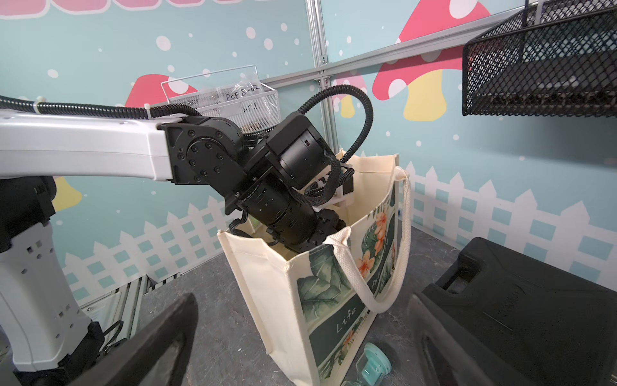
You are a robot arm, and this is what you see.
> What lateral correction lines the TCP up with the teal hourglass at 372,366 (cm)?
Just about 10.3 centimetres to the right.
> From the fingertips, how far forward (along the gripper axis) is the teal hourglass at 372,366 (cm)?
Close to 11.8 centimetres.
